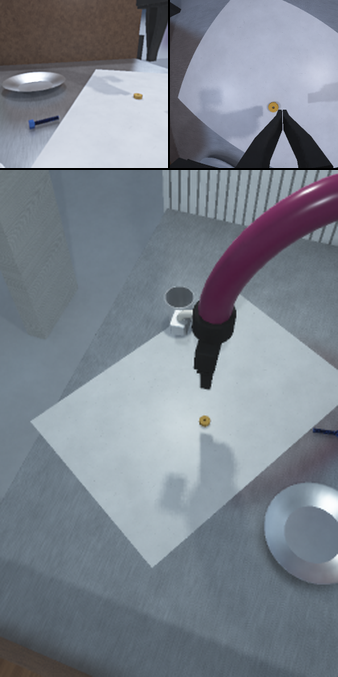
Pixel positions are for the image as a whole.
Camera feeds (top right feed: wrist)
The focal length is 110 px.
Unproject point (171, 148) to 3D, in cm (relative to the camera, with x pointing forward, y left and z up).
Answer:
(39.2, 41.7, -27.8)

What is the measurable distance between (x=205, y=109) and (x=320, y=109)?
32.0 centimetres

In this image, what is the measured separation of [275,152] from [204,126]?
23.2 cm

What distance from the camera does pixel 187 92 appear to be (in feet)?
1.11

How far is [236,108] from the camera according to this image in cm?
29.4

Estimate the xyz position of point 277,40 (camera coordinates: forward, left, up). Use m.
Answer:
(0.265, -0.053, 0.108)

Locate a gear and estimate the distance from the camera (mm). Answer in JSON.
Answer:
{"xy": [272, 108], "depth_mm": 261}

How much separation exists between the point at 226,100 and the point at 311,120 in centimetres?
22.9

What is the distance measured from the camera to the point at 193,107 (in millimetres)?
332

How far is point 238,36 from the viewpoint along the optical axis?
289 mm

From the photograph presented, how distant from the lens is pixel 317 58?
242 mm

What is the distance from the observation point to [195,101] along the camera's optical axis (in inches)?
12.91

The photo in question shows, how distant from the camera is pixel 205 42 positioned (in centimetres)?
31.7

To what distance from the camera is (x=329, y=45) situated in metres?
0.23

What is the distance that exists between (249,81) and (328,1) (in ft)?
1.08
